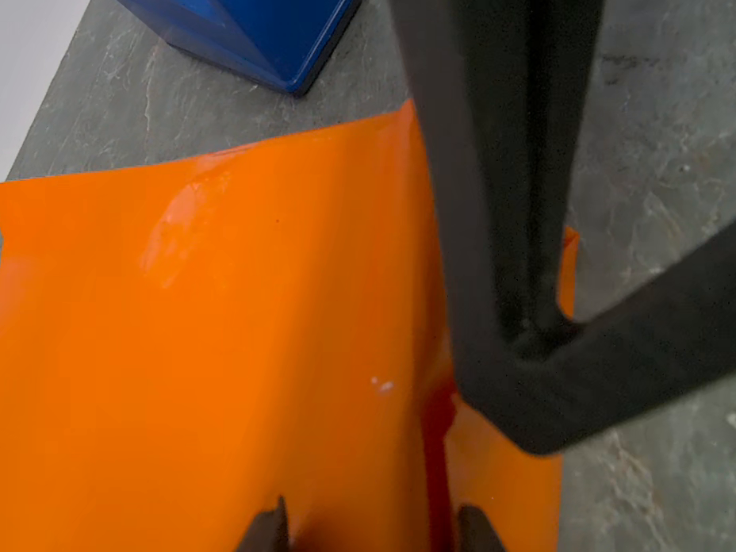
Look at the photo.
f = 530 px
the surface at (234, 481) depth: 4.4 inches.
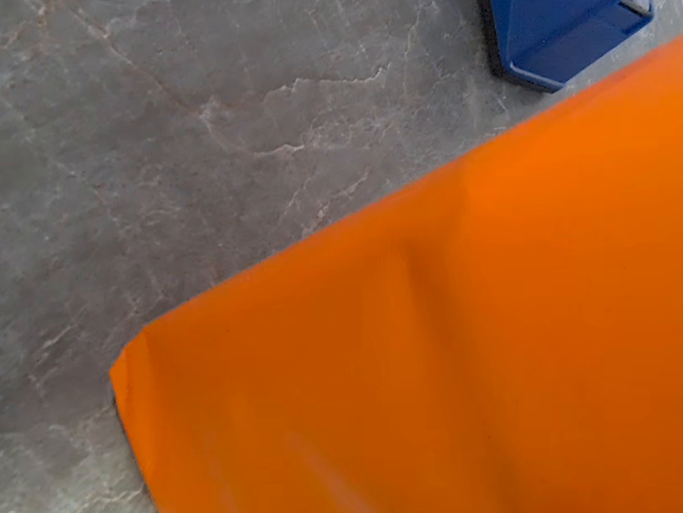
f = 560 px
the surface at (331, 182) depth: 9.2 inches.
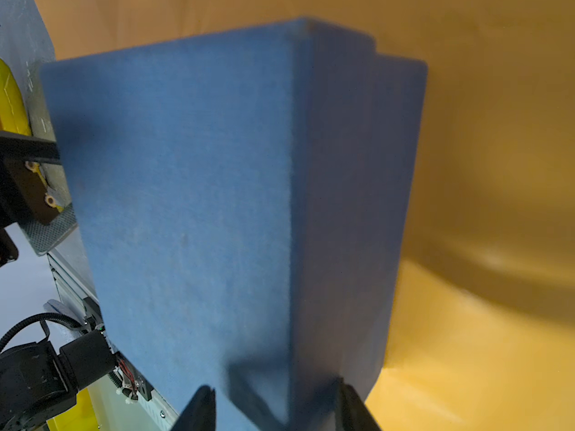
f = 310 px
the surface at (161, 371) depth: 4.8 inches.
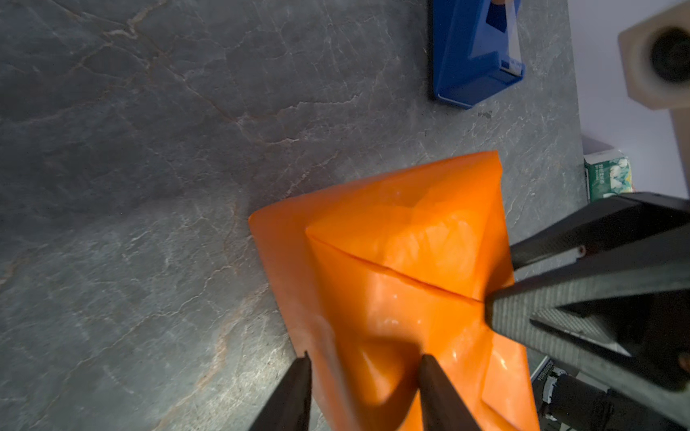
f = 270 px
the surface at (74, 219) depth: 5.8 inches.
